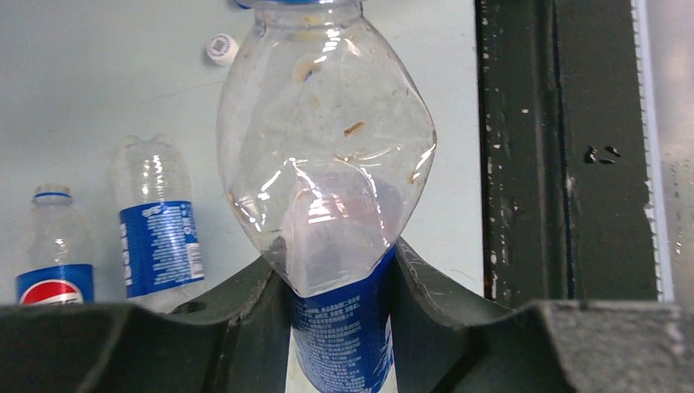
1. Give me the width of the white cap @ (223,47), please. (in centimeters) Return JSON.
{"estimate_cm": 3.0}
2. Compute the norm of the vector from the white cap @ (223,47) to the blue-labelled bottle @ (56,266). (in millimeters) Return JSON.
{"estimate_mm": 266}
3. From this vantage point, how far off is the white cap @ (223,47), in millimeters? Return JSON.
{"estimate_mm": 362}
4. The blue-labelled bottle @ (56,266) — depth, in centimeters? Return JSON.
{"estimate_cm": 32.7}
